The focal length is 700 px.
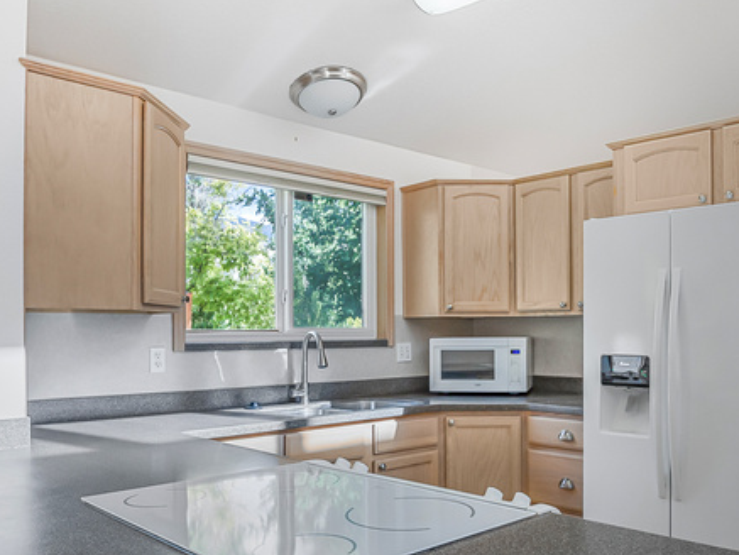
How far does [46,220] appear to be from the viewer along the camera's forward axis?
97.2 inches

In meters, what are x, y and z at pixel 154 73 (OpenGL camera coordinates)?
(-0.87, 0.83, -3.28)

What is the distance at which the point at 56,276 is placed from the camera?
8.11 feet

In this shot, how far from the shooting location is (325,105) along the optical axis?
3404mm

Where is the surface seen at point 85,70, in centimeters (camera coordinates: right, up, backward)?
(-112, 81, -320)

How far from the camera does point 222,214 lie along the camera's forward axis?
3646mm

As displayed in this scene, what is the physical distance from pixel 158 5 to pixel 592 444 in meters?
2.36

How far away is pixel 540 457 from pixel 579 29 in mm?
1960

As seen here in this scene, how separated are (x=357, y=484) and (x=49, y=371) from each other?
75.8 inches

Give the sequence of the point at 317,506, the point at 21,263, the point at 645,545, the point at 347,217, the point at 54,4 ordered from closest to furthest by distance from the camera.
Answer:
1. the point at 645,545
2. the point at 317,506
3. the point at 21,263
4. the point at 54,4
5. the point at 347,217

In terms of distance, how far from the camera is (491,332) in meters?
4.42

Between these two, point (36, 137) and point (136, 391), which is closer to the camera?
point (36, 137)

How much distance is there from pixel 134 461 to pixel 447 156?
10.1 feet

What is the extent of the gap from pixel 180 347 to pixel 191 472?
5.71ft

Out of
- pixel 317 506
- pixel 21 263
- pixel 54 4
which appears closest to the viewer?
pixel 317 506

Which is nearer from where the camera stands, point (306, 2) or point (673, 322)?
point (673, 322)

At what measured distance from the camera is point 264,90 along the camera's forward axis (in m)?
3.49

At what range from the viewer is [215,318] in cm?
353

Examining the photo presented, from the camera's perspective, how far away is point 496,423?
11.2ft

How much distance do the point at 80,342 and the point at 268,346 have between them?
89 centimetres

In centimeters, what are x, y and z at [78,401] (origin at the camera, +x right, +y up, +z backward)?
(-115, -53, -297)

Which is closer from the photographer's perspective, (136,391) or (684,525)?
(684,525)

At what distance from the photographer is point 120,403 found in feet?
10.1
